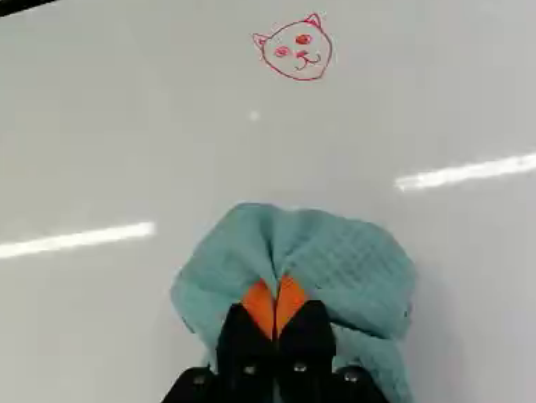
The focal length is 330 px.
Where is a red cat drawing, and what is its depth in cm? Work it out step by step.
Location: (297, 49)
Opposite edges: (266, 63), (330, 41)
Apparent span = sqrt((330 - 266)^2 + (63 - 41)^2) = 68 px
Physical span ≈ 7.3 cm
Distance from the camera = focal length * physical span / apparent span = 330 * 7.3 / 68 = 35.4 cm
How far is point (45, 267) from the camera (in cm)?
31.5
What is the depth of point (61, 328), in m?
0.293
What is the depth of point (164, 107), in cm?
35.7
